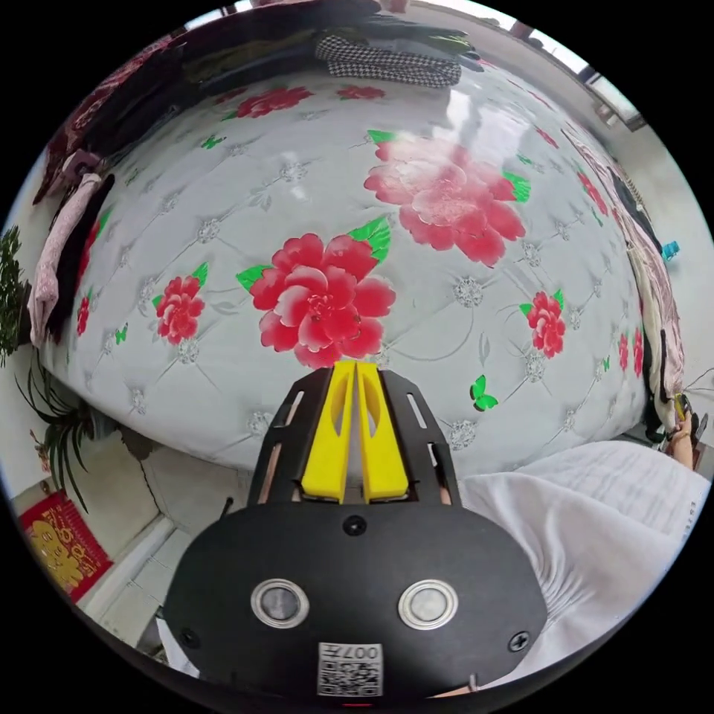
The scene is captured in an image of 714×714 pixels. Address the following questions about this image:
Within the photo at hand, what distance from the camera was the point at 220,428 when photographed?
181mm

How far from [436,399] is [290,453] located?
15.3 centimetres

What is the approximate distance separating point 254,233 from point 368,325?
0.153 metres

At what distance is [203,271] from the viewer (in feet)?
0.575

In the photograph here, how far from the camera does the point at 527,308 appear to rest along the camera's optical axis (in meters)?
0.188

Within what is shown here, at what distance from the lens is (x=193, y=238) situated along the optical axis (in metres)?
0.172

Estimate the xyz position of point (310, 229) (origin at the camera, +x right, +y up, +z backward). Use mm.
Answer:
(-48, 130, -177)

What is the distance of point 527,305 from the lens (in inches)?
7.39

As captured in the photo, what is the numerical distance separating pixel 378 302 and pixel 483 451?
0.191 metres

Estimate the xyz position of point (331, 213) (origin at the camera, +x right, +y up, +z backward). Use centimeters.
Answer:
(-2.8, 14.9, -17.7)

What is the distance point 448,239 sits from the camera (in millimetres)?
181

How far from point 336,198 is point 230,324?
6.53 inches

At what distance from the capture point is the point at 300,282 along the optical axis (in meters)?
0.181

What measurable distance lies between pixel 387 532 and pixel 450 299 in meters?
0.194

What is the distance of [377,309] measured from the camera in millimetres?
184

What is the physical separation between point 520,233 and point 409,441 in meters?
0.283

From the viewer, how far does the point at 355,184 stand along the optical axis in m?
0.175

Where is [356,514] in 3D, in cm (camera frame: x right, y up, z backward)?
(-0.1, -4.2, -4.9)
